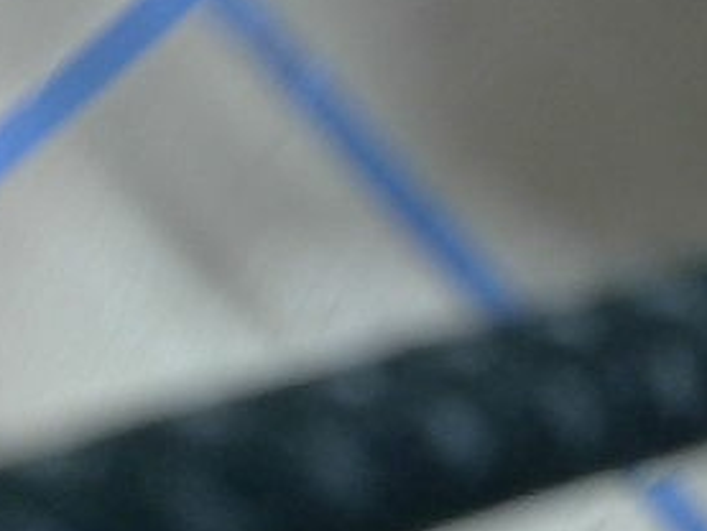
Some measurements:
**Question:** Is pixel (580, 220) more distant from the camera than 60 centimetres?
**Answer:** no

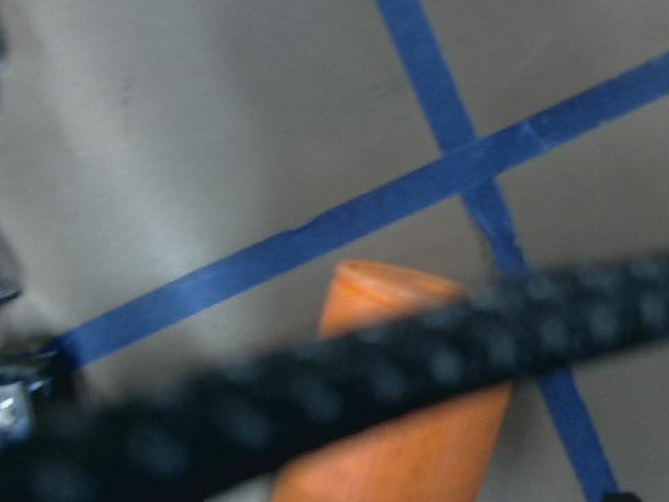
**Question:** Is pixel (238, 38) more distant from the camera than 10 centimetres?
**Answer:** yes

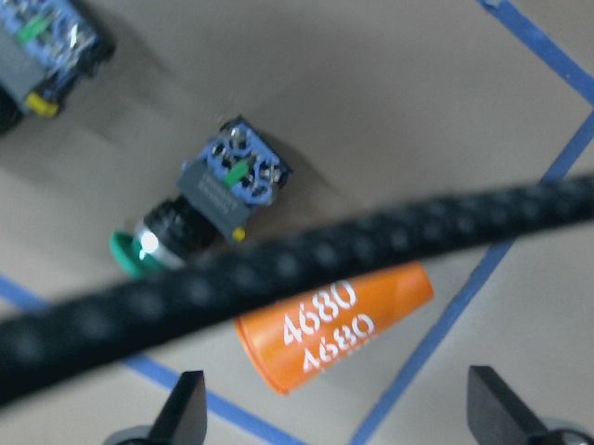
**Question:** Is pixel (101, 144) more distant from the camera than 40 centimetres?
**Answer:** no

